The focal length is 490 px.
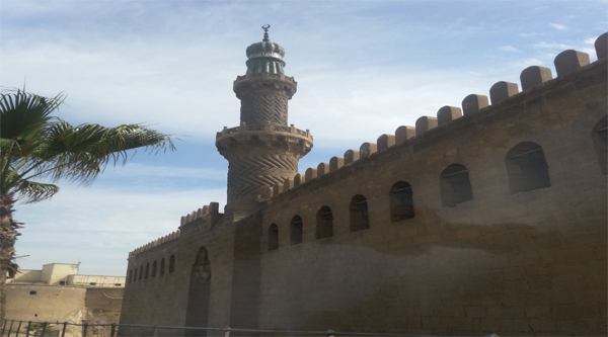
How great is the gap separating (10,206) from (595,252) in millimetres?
8409

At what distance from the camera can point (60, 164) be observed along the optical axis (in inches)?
304

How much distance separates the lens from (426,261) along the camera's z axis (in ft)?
29.3

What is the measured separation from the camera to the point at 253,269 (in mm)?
14469

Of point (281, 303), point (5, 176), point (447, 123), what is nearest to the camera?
point (5, 176)

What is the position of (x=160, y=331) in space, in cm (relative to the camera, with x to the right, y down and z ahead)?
(-581, 661, 1995)

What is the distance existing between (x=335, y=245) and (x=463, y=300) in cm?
393

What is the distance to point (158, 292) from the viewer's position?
21.2 meters

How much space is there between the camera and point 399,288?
9406 mm

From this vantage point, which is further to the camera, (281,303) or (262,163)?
(262,163)

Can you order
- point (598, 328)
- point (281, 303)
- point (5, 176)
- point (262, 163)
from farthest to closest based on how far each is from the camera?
point (262, 163), point (281, 303), point (5, 176), point (598, 328)

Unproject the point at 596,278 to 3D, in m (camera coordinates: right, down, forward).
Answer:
(3.74, 1.41, 6.30)

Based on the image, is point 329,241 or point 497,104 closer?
point 497,104

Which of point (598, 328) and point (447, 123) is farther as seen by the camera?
point (447, 123)

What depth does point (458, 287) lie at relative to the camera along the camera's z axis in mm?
8203

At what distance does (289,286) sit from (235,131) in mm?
5800

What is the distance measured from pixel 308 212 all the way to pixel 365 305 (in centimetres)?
336

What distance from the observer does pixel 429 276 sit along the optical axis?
8812 millimetres

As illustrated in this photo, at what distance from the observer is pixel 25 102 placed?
264 inches

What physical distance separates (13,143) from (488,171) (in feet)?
23.4

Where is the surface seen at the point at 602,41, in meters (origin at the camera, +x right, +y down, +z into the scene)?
(4.11, -1.74, 6.77)

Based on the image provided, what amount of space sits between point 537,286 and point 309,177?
7069 mm

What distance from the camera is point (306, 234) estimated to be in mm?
12719
